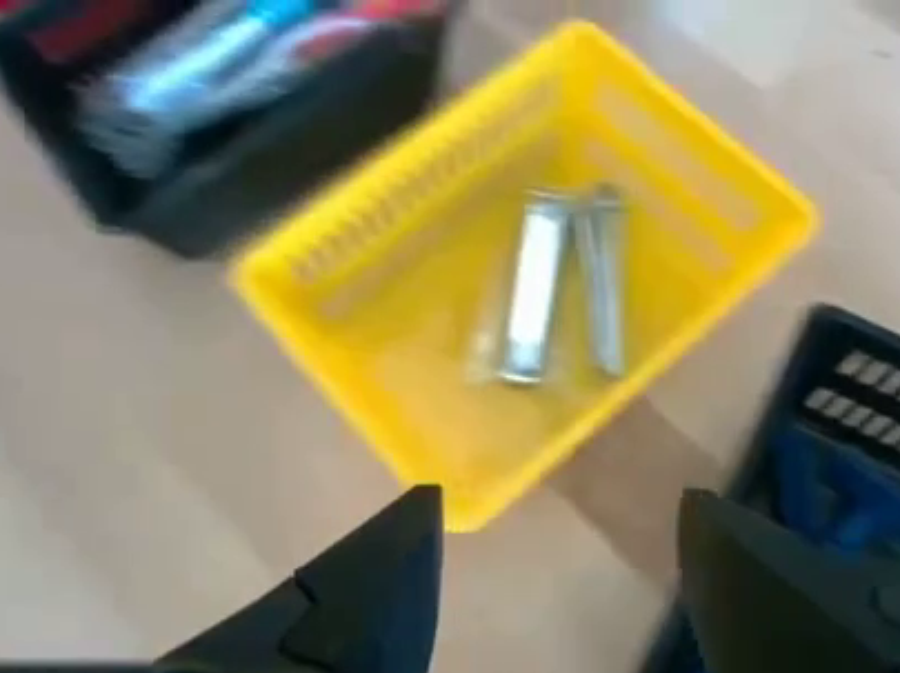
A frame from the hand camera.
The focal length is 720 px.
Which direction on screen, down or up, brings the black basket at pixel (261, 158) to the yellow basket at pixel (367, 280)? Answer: Down
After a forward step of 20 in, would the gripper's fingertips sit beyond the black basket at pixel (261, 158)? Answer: Yes
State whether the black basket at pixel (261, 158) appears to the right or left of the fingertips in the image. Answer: Left
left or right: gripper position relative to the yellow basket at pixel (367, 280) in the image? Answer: Right
